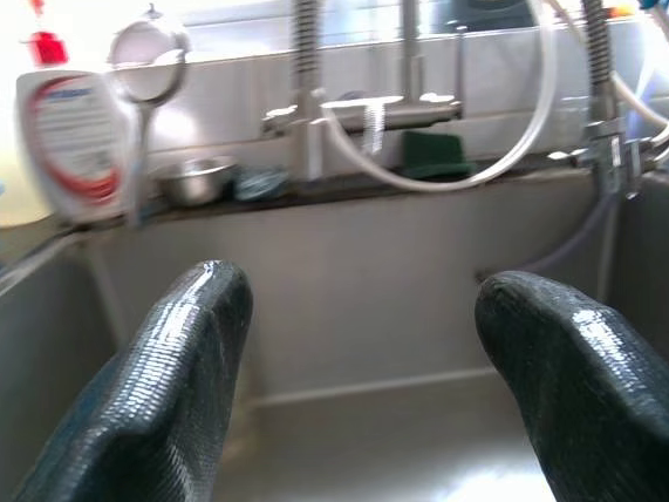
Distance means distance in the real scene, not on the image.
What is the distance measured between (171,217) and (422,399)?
31.7cm

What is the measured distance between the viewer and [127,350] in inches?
2.54

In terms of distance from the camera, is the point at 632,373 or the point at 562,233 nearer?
the point at 632,373

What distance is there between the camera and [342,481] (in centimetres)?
42.3

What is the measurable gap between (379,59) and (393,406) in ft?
1.150

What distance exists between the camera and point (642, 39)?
44.7 centimetres

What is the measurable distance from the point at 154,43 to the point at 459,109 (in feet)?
0.935

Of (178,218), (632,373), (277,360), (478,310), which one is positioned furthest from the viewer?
(277,360)

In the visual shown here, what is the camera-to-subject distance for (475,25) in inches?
19.39

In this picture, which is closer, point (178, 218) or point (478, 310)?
point (478, 310)

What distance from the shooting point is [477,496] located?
0.396 meters

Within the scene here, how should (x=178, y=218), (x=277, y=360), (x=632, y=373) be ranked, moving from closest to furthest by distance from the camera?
1. (x=632, y=373)
2. (x=178, y=218)
3. (x=277, y=360)

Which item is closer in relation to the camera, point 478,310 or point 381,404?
point 478,310

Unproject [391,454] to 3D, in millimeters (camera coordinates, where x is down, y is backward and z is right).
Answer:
(193, -445, 54)

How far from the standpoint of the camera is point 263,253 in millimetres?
458

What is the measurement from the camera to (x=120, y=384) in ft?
0.191

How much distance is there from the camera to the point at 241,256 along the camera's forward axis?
1.501 feet

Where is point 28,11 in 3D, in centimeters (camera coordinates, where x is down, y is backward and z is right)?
(-19.9, -39.5, -25.3)

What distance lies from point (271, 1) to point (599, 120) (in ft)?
1.191

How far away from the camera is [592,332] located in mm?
68

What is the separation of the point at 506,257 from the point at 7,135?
47.8 cm

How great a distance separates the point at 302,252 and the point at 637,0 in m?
0.328

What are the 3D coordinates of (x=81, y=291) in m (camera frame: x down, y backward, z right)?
(0.035, -0.415, -0.222)
